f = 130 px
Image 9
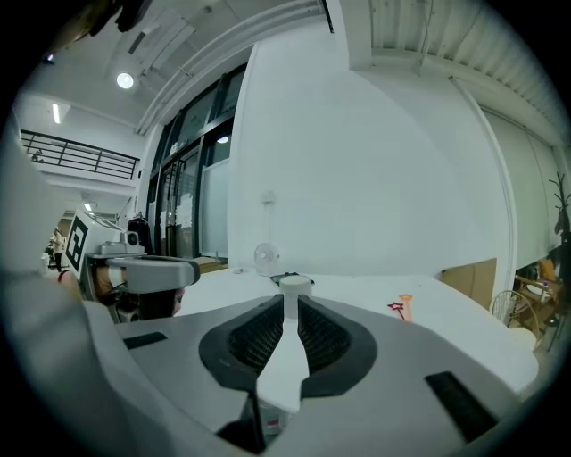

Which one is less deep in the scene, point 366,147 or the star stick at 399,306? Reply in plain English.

The star stick at 399,306 is closer.

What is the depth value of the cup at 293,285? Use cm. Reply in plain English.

30.6 centimetres from the camera.

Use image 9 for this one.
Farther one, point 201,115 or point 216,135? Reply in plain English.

Point 201,115 sits farther back.

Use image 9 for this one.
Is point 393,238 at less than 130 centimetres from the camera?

Yep.

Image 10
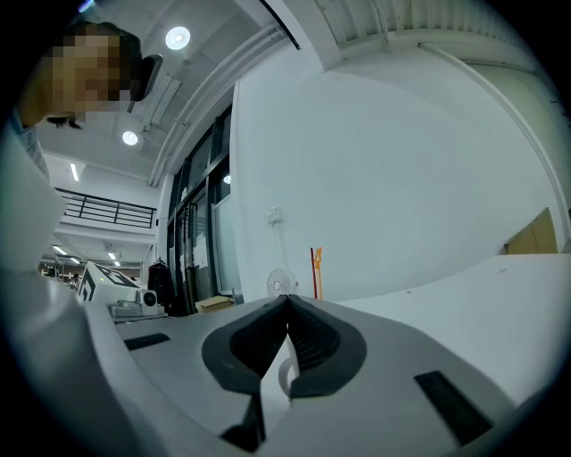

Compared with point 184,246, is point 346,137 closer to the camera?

Yep.

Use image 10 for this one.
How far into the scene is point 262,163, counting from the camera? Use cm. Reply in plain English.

Looks like 92.0 centimetres.

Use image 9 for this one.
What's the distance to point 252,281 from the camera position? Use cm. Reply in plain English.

I'd say 61.9 centimetres.

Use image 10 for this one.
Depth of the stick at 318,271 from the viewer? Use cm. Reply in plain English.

Around 62.2 centimetres.

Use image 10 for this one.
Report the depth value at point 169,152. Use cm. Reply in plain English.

Estimated at 301.1 centimetres.

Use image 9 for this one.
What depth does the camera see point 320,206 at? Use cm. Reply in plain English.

Approximately 79.0 centimetres.

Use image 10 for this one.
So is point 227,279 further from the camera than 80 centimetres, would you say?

Yep.

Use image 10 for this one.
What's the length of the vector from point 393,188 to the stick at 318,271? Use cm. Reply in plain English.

Close to 51.3 centimetres.

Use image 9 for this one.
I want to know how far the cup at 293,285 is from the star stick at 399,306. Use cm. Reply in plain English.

~30.2 centimetres

